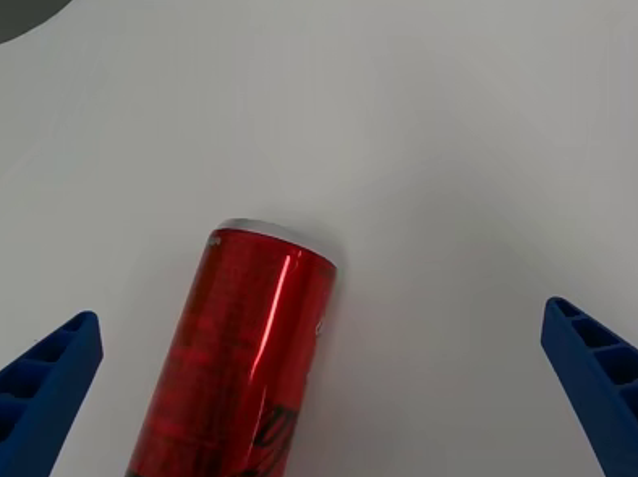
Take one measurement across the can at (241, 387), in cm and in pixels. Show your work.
Actual size ≈ 5.0 cm
Edge pixels: (164, 365), (302, 406)
Size in pixels = sqrt((302 - 164)^2 + (406 - 365)^2) = 144 px
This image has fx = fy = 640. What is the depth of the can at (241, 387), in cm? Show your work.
Depth = focal length * actual size / size in pixels = 640 * 5.0 / 144 = 22.2 cm
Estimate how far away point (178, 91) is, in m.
0.34
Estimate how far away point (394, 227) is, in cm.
27.4
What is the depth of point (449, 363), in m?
0.24
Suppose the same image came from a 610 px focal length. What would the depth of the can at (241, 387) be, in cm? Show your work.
Depth = focal length * actual size / size in pixels = 610 * 5.0 / 144 = 21.2 cm
